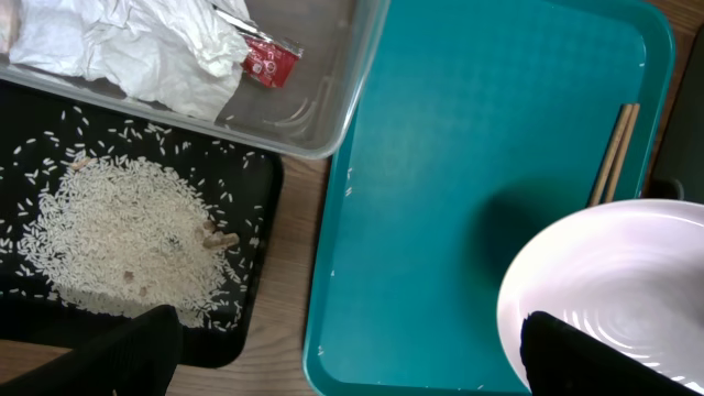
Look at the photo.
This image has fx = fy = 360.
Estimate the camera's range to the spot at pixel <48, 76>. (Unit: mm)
253 millimetres

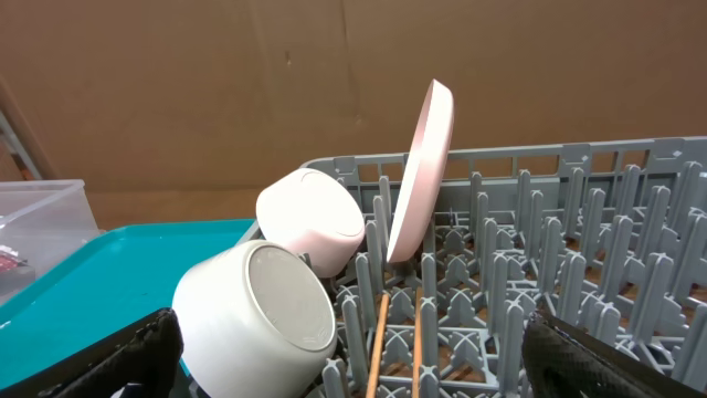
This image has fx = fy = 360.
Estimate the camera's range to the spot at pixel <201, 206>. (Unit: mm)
672 millimetres

